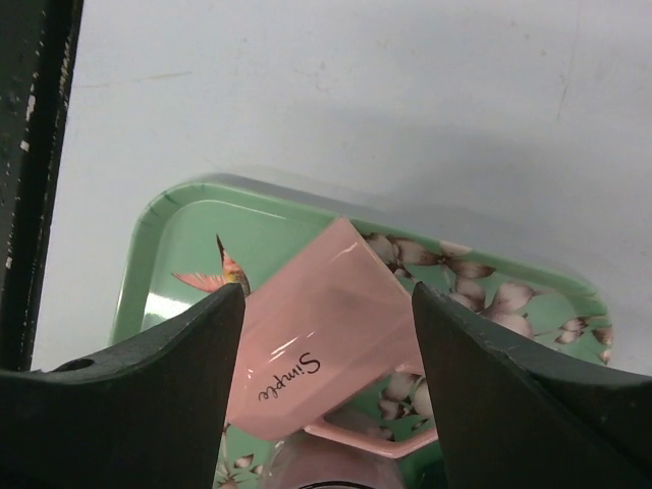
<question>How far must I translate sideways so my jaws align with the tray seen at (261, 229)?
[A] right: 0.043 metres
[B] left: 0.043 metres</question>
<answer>[B] left: 0.043 metres</answer>
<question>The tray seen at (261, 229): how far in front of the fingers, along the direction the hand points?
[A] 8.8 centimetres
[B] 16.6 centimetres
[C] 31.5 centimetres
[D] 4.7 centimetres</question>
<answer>[A] 8.8 centimetres</answer>
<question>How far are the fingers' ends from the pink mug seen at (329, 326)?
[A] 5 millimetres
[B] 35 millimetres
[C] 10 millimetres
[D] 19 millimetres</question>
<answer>[B] 35 millimetres</answer>
